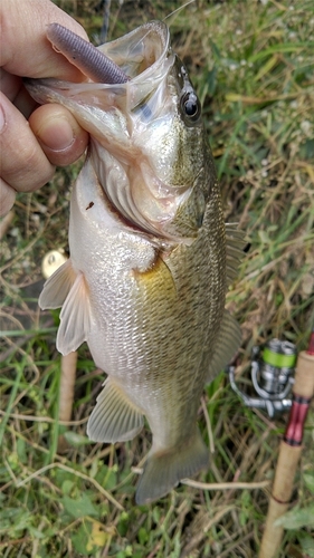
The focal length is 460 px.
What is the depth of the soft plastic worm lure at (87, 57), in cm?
15.9
